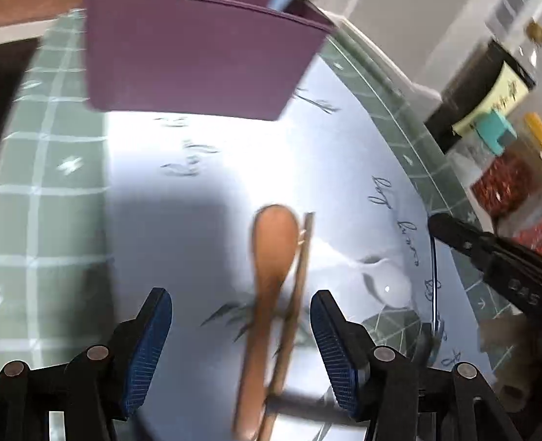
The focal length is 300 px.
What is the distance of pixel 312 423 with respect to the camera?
0.476 ft

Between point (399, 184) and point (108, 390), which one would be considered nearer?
point (108, 390)

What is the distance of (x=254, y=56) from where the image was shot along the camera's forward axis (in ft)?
0.660

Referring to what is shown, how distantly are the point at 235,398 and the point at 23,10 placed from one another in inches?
19.14

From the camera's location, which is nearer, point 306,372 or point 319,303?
point 319,303

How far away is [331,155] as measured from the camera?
276mm

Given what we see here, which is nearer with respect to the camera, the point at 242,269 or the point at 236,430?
the point at 236,430

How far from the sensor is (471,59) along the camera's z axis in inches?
12.89

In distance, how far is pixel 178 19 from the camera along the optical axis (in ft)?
0.515

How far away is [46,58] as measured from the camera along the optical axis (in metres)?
0.204

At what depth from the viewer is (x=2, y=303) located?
0.351 feet

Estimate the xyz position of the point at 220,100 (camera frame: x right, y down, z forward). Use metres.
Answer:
(-0.041, -0.099, 0.232)

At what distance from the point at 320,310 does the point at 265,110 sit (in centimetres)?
20.3

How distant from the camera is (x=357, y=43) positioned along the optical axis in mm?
409

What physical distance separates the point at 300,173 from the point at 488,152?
0.925 feet

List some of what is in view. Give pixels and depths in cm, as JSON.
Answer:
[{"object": "wooden spoon", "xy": [267, 290], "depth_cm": 17.4}, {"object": "white ceramic spoon", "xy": [382, 281], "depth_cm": 21.9}, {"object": "chopstick", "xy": [289, 325], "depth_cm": 17.3}, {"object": "mat", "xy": [189, 198], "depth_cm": 19.3}]

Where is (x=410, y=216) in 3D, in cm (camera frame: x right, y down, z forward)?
(13.9, -0.3, 27.7)

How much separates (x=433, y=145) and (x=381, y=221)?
0.558ft
